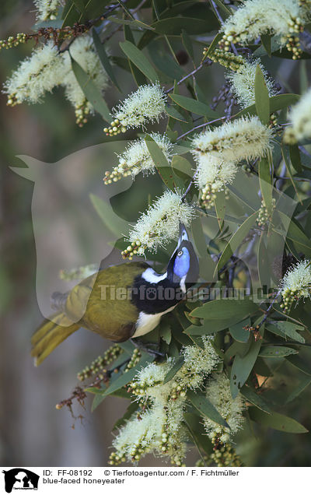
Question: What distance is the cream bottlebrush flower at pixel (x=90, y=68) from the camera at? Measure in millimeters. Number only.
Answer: 1031

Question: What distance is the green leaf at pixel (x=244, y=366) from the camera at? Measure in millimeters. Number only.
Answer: 890

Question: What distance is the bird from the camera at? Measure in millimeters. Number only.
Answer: 984

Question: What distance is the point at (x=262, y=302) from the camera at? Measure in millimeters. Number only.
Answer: 900

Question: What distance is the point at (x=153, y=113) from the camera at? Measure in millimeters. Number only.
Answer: 860

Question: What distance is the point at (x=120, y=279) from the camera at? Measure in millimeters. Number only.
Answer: 999

